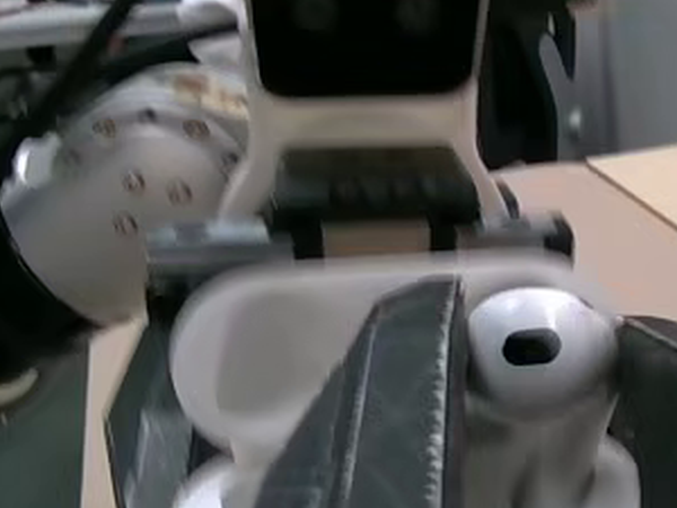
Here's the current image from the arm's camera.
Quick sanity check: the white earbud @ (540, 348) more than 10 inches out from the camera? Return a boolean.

false

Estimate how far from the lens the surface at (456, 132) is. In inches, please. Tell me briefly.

Estimated at 6.4 inches.

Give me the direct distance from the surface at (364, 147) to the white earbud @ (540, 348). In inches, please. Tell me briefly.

Just about 2.9 inches.

